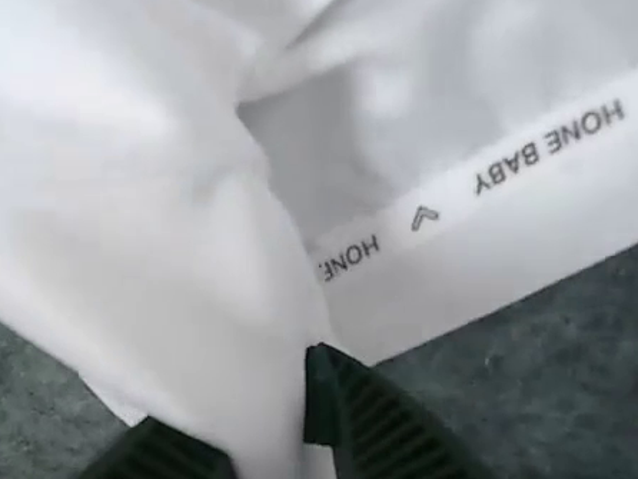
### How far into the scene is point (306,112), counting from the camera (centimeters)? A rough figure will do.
12 cm

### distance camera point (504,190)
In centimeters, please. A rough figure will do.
12 cm

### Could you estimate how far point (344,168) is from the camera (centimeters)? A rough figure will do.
12 cm

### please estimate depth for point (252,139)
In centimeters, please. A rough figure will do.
12 cm

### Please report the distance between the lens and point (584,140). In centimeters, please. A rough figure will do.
12 cm

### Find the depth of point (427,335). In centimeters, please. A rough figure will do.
14 cm

